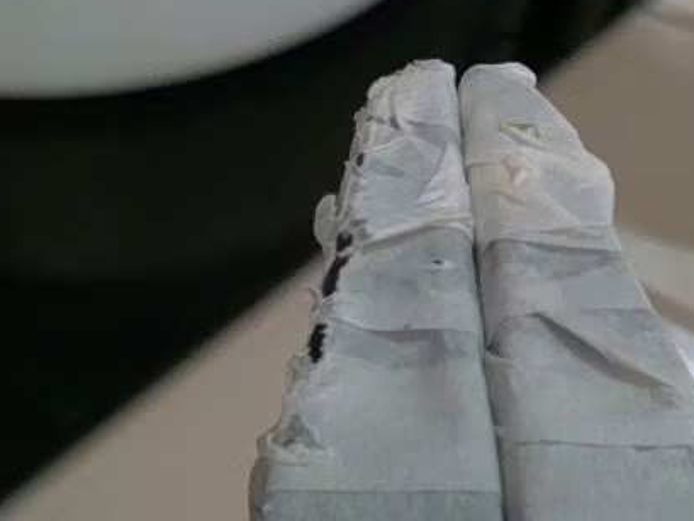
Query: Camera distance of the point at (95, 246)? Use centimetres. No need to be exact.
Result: Roughly 31 centimetres.
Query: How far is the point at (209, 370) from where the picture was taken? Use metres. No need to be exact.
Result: Roughly 0.29 metres.
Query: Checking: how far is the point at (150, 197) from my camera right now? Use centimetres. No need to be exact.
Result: Roughly 32 centimetres from the viewpoint.
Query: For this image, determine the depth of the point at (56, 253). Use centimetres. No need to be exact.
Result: Approximately 31 centimetres.
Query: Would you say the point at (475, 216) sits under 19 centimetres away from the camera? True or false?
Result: True
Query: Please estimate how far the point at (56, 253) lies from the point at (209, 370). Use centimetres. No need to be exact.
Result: My estimate is 6 centimetres.
